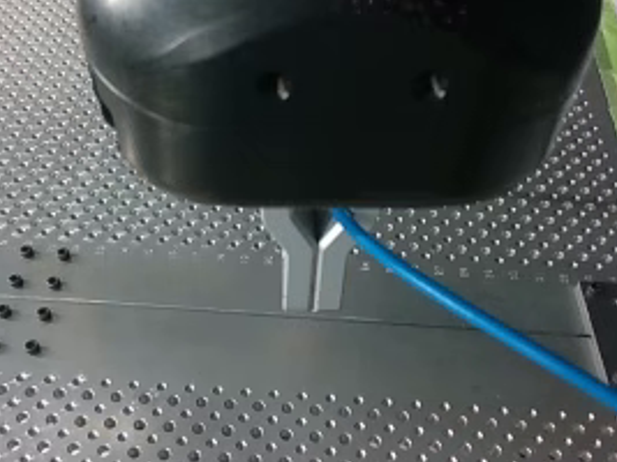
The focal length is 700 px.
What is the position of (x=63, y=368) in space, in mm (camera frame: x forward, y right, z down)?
(492, -176, 99)

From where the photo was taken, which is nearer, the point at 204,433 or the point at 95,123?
the point at 204,433

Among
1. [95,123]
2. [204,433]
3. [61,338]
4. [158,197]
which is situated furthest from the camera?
[95,123]

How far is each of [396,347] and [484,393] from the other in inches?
2.71

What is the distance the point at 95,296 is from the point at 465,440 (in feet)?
0.958

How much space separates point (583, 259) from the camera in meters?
0.599

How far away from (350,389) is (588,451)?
0.163 m

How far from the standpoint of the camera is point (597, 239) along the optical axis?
61.6 cm

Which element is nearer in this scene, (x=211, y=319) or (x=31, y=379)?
(x=31, y=379)

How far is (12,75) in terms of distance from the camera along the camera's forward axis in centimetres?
72.0

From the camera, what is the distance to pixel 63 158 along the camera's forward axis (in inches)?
25.20

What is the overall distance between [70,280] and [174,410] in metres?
0.145

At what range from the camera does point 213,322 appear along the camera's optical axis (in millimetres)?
529

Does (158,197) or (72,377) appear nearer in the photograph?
(72,377)

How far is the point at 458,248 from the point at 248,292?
182 mm

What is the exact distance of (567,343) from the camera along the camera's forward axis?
54.0cm

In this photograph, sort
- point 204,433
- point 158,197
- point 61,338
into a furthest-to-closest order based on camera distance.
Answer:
point 158,197
point 61,338
point 204,433

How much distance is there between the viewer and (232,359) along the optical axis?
508 mm

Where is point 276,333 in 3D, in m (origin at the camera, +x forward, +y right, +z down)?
(0.525, -0.024, 0.078)

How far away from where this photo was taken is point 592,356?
534mm

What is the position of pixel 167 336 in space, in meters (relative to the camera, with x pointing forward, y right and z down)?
(0.517, -0.105, 0.079)

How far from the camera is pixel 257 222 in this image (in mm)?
603

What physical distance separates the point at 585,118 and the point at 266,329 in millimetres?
410
